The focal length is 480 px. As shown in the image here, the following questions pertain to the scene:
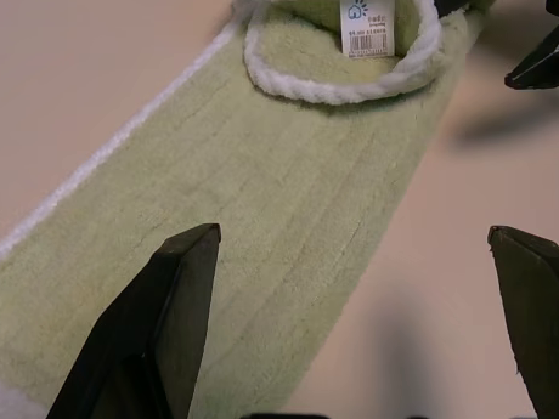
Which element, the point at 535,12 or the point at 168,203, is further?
the point at 535,12

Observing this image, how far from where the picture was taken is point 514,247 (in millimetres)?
105

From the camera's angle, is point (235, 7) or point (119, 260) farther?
point (235, 7)

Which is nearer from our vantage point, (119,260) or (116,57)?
(119,260)

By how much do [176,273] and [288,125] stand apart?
0.134 meters

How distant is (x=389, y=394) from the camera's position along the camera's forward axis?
152mm

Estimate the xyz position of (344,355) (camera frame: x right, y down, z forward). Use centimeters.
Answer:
(2.2, 4.9, 16.0)

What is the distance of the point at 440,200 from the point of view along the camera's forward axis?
19.6 centimetres

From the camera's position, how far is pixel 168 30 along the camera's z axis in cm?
26.0

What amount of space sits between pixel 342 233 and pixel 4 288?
0.400ft

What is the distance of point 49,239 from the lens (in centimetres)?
18.3

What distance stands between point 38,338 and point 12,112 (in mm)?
113

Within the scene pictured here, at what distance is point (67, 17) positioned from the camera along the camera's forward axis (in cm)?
26.6

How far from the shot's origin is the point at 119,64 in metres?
0.242

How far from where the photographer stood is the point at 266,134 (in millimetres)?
216

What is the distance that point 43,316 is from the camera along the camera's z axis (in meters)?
0.167

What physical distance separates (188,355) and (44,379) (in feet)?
0.266

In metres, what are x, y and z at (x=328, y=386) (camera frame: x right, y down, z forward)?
(0.016, 0.057, 0.154)

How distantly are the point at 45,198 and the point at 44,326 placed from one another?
0.054m

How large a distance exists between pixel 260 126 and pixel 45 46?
0.412 ft

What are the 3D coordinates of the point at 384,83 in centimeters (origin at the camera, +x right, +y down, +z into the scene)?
(4.7, -5.6, 20.7)
